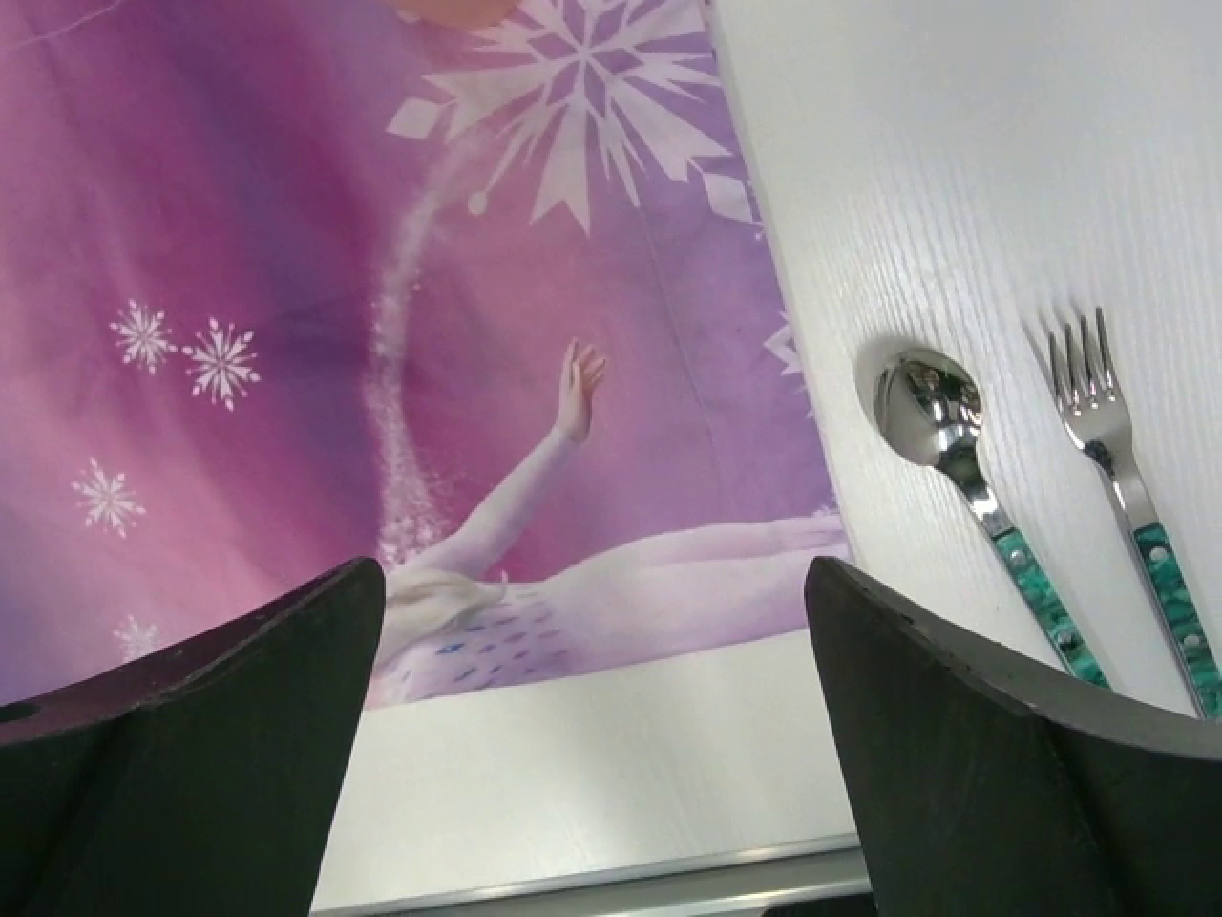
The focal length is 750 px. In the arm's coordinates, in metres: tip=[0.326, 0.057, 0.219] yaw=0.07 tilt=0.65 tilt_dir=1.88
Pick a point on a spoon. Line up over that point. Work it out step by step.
Spoon: at (927, 400)
Going straight down, the gripper lands at: (676, 406)
Error right in the image ≈ 0.102 m
Error up in the image ≈ 0.010 m
Image right, in the arm's axes = (cos(yaw), sin(yaw)) = (cos(0.07), sin(0.07)) = (0.998, 0.070)
Image up, in the arm's axes = (-sin(yaw), cos(yaw)) = (-0.070, 0.998)
Move = error right × image right + error up × image up = 0.102 × (0.998, 0.070) + 0.010 × (-0.070, 0.998) = (0.101, 0.017) m
New position = tip + move = (0.326, 0.057) + (0.101, 0.017) = (0.427, 0.074) m
Length of the move = √(0.101² + 0.017²) = 0.102 m
Lined up before moving (within 0.02 m)? 0.102 ≥ 0.02, so no
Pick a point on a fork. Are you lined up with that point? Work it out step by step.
Fork: at (1089, 396)
Going straight down, the gripper lands at: (676, 406)
Error right in the image ≈ 0.173 m
Error up in the image ≈ 0.010 m
Image right, in the arm's axes = (cos(yaw), sin(yaw)) = (cos(0.07), sin(0.07)) = (0.998, 0.070)
Image up, in the arm's axes = (-sin(yaw), cos(yaw)) = (-0.070, 0.998)
Move = error right × image right + error up × image up = 0.173 × (0.998, 0.070) + 0.010 × (-0.070, 0.998) = (0.172, 0.022) m
New position = tip + move = (0.326, 0.057) + (0.172, 0.022) = (0.498, 0.079) m
Length of the move = √(0.172² + 0.022²) = 0.173 m
Lined up (within 0.02 m)? 0.173 ≥ 0.02, so no
